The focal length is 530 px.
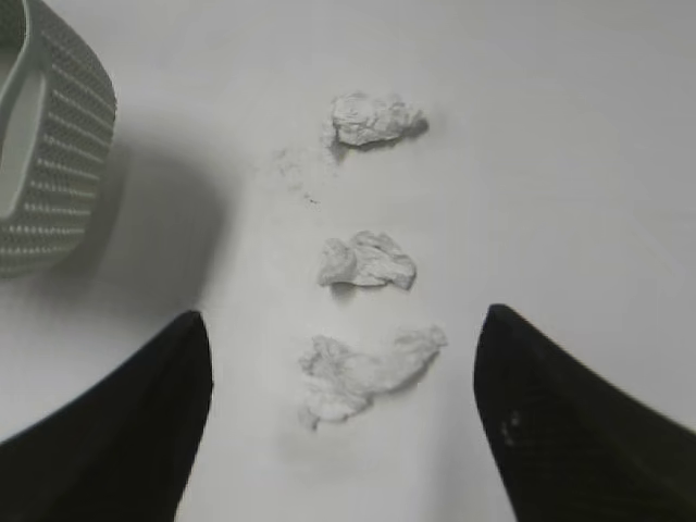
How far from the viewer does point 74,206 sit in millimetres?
288

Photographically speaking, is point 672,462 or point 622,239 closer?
point 672,462

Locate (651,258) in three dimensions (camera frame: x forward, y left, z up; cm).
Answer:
(32.3, -18.1, -1.0)

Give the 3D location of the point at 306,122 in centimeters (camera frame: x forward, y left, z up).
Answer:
(38.2, 3.2, 8.5)

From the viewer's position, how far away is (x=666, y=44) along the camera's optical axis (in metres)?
0.367

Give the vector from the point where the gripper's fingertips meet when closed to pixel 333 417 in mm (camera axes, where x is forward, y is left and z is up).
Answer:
(191, 9, -77)

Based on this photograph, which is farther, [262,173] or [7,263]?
[262,173]

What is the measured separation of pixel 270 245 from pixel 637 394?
0.776 feet

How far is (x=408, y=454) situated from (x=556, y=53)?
0.932 ft

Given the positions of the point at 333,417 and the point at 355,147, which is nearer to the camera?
the point at 333,417

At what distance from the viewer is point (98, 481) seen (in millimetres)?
69

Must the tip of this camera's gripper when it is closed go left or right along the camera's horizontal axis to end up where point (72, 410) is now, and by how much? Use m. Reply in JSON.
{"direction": "left", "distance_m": 0.040}

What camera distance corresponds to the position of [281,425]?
321 mm

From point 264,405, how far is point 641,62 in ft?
1.099

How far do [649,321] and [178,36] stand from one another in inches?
15.25

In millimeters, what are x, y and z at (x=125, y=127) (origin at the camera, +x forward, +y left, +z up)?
(401, 168, 85)

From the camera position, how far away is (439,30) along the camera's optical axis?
1.290 ft

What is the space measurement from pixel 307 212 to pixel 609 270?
7.58 inches

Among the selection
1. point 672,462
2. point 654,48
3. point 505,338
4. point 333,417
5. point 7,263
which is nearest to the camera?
point 672,462

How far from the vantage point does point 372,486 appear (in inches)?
12.01

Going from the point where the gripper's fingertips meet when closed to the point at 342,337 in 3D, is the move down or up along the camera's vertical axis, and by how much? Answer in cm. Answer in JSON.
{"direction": "down", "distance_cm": 3.5}

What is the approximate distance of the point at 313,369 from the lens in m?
0.319

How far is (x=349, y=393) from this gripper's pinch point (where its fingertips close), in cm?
19.6

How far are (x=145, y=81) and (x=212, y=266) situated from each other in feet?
0.539

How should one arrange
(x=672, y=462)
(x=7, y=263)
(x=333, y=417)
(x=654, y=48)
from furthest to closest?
1. (x=654, y=48)
2. (x=333, y=417)
3. (x=7, y=263)
4. (x=672, y=462)

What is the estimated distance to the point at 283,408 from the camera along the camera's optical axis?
323 millimetres

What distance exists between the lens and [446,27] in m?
0.393
